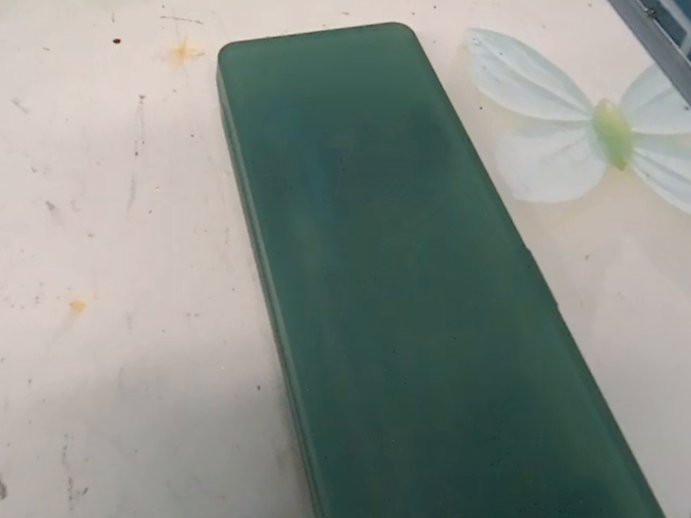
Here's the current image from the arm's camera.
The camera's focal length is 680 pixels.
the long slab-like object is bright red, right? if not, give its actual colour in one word Green
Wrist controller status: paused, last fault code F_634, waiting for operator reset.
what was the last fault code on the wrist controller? Fault code F_634
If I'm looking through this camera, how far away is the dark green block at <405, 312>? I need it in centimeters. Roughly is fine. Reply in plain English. It's 18 centimetres away.
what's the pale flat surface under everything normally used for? Resting things on
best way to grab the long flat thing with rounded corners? Close the jaws across its narrower width, gripping the two long sides.
